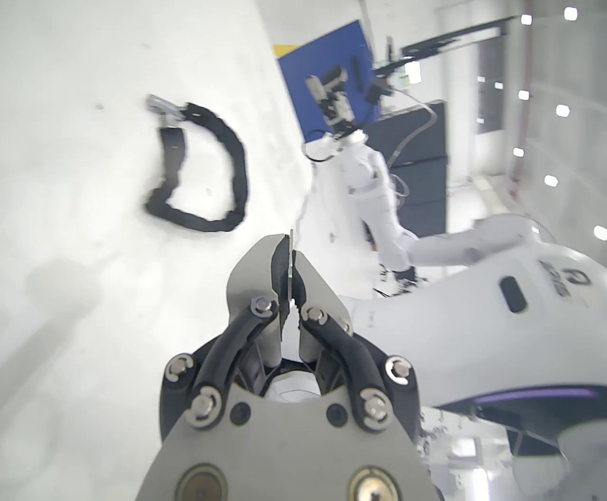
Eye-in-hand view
Query: What's the distance between the point at (x=262, y=298) and the point at (x=532, y=179)?
A) 285.6 inches
B) 593.8 inches
Result: A
Query: For this image, determine the depth of the point at (x=429, y=118).
A) 78.9 inches
B) 121.5 inches
Result: B
Query: How far into the scene is the point at (x=336, y=311), counting from the camera?
A) 3.7 inches
B) 1.9 inches
C) 7.2 inches
D) 14.0 inches
Result: A
Query: Need depth of the point at (x=262, y=298) from the camera.
A) 1.0 inches
B) 0.5 inches
C) 1.9 inches
D) 3.6 inches
Result: D
Query: As seen in the photo, which lies farther from the camera: the point at (x=88, y=323) or the point at (x=532, y=301)?
A) the point at (x=532, y=301)
B) the point at (x=88, y=323)
Result: A
